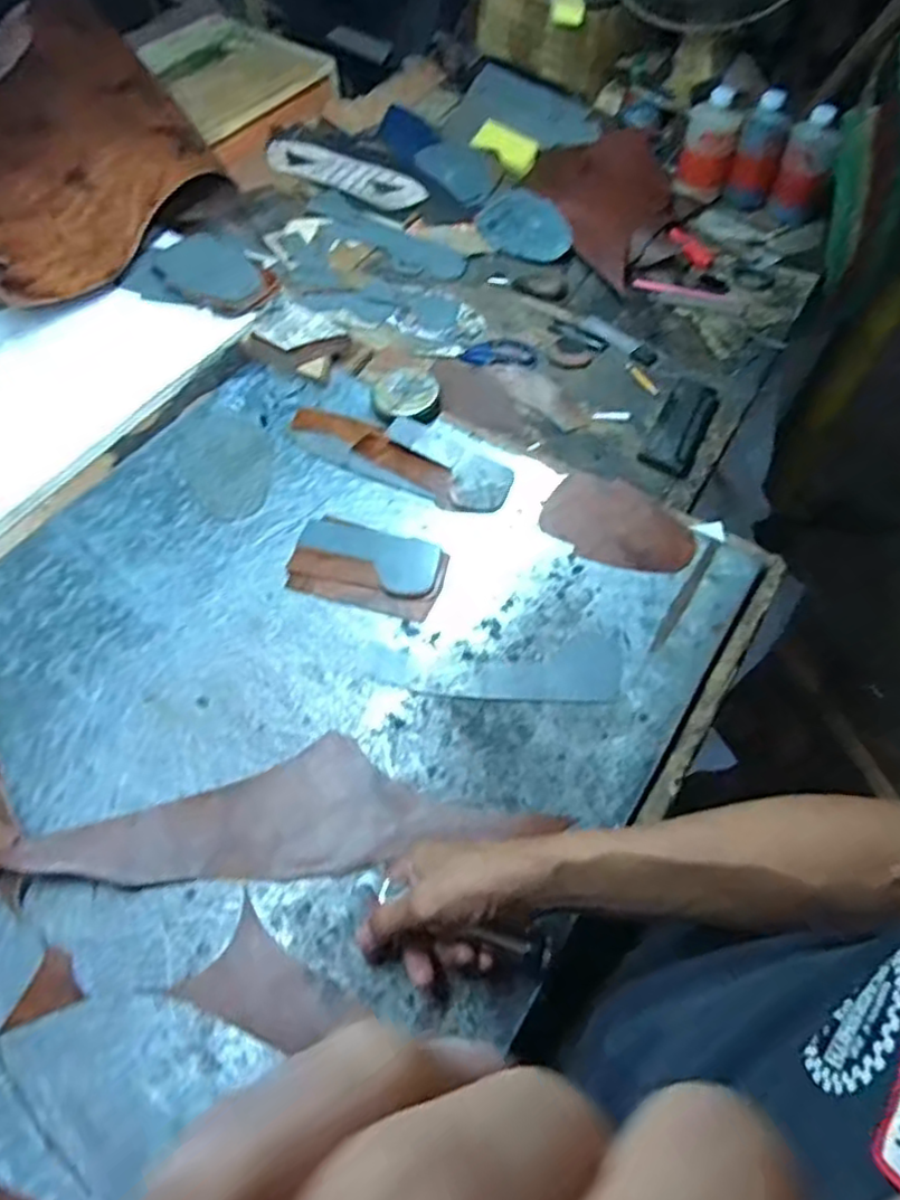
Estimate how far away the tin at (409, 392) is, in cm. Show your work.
Edges: (370, 395), (440, 395)
Actual span ≈ 7.9 cm
Apparent span = 440 - 370 = 70 px
Focal length ≈ 740 px
Distance from the camera = focal length · actual span / apparent span = 740 · 7.9 / 70 = 83.5 cm
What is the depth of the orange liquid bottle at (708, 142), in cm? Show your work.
Edges: (725, 82), (693, 198)
Actual span ≈ 18.2 cm
Apparent span = √((725 - 693)² + (198 - 82)²) = 120 px
Distance from the camera = focal length · actual span / apparent span = 740 · 18.2 / 120 = 112.2 cm
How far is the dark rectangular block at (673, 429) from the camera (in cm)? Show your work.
Edges: (699, 382), (659, 471)
Actual span ≈ 11.4 cm
Apparent span = √((699 - 659)² + (471 - 382)²) = 98 px
Distance from the camera = focal length · actual span / apparent span = 740 · 11.4 / 98 = 86.1 cm
